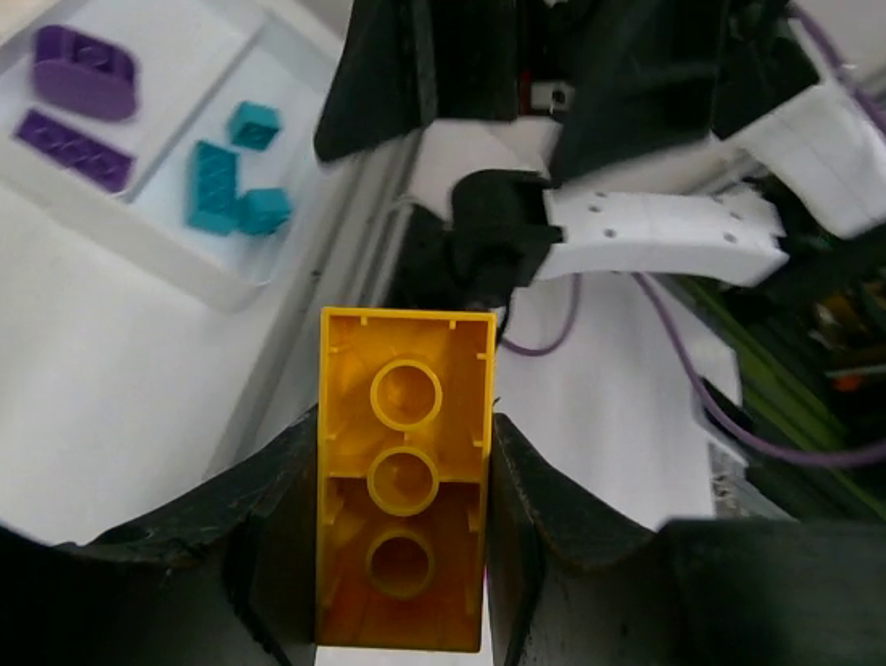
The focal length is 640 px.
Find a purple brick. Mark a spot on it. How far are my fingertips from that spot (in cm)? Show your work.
Where the fingertips would meet: pixel (407, 423), depth ~ 14.9 cm
Purple brick: pixel (84, 73), depth ~ 38.9 cm
Ahead = object depth - fingertip depth = 38.9 - 14.9 = 24.0 cm
Right of the fingertips ~ -21.1 cm
Down from the fingertips ~ -19.0 cm
Straight-line distance = sqrt(ahead**2 + right**2 + down**2) = sqrt(24.0**2 + (-21.1)**2 + (-19.0)**2) = 37.2 cm
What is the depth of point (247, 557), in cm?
7.9
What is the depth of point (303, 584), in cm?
11.3
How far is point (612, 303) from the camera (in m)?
0.80
